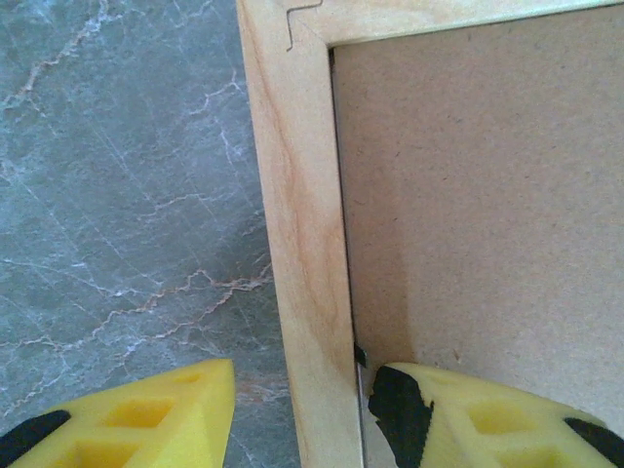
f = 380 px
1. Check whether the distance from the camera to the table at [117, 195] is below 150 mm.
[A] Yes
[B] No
A
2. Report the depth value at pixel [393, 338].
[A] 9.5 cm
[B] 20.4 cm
A
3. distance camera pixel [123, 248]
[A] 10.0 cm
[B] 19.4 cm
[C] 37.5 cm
A
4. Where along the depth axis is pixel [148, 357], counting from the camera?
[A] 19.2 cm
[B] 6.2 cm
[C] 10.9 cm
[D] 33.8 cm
C
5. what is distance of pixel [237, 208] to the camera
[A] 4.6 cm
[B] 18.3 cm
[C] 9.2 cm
C
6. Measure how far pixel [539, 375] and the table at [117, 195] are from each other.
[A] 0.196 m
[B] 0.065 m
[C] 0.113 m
C
